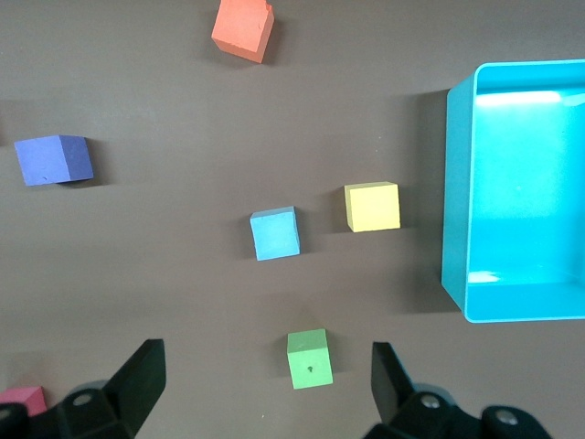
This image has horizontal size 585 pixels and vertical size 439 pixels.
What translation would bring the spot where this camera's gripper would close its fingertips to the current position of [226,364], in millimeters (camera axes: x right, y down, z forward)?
(-104, 179, 424)

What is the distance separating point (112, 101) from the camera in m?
0.508

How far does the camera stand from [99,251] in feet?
1.811

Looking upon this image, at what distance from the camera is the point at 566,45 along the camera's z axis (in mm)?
490

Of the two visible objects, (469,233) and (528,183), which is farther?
(528,183)

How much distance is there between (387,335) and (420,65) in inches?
16.31

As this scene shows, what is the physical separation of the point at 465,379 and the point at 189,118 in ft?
2.001

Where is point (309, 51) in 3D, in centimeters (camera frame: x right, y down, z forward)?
(2.0, -23.7, 49.3)

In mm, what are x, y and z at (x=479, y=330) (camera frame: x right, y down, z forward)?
(301, 179, 573)

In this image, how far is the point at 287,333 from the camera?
57.6 centimetres

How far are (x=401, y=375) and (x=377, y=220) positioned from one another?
1.203 feet

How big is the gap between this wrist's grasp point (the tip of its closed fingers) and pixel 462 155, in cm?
38.6

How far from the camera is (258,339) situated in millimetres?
579

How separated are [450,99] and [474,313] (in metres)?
0.295

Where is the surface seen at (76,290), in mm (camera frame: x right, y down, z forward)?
(-351, 112, 564)

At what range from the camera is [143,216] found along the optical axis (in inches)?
21.27

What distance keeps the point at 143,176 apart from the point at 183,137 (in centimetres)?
8.5

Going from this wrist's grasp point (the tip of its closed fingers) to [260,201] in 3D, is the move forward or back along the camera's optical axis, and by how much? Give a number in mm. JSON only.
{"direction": "forward", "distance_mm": 371}

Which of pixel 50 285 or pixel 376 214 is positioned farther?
pixel 50 285

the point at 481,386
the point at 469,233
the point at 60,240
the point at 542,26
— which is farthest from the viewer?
the point at 481,386

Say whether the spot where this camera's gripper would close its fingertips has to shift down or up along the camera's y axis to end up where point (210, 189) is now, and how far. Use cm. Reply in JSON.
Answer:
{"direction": "up", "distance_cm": 10.7}

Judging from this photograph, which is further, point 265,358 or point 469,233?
point 265,358

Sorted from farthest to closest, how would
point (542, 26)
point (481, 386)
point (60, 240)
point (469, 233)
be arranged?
point (481, 386) → point (60, 240) → point (542, 26) → point (469, 233)

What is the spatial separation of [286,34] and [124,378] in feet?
1.600

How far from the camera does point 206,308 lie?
569 millimetres

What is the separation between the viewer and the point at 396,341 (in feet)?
1.895

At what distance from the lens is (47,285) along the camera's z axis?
0.563m
